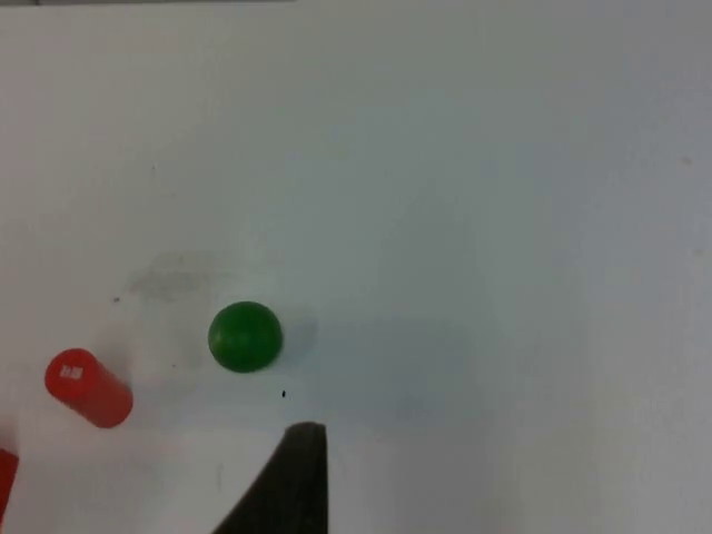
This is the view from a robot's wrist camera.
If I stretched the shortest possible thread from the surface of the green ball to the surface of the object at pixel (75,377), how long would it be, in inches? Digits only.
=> 2.0
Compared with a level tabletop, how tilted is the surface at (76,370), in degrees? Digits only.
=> 2
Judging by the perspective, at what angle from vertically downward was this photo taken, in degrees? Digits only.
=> 30
